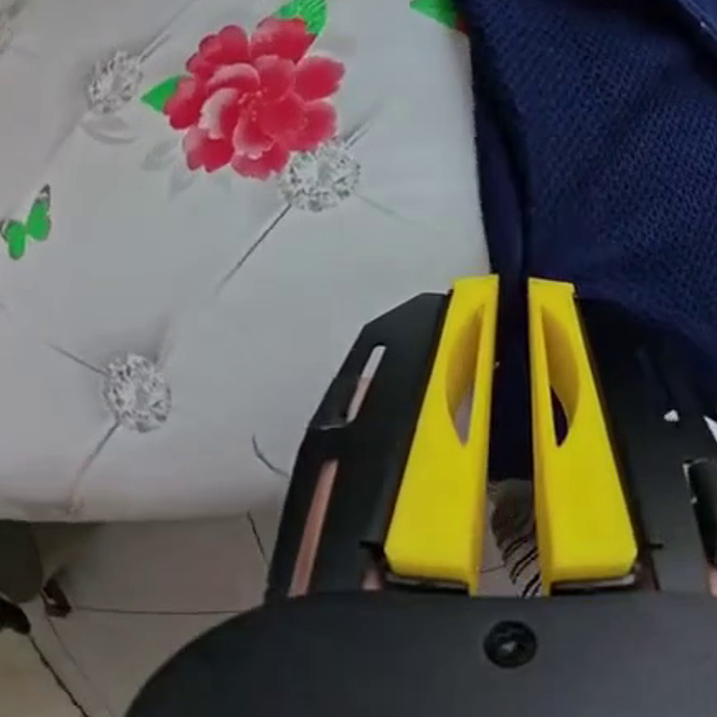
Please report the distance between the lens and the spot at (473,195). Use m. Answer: Its depth is about 0.226 m.
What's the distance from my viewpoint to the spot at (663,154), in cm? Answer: 20.3 cm or so.
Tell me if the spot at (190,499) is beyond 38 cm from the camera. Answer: No
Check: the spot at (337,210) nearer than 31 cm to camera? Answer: Yes
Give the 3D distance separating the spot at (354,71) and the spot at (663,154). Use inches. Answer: Straight line: 7.2 in.
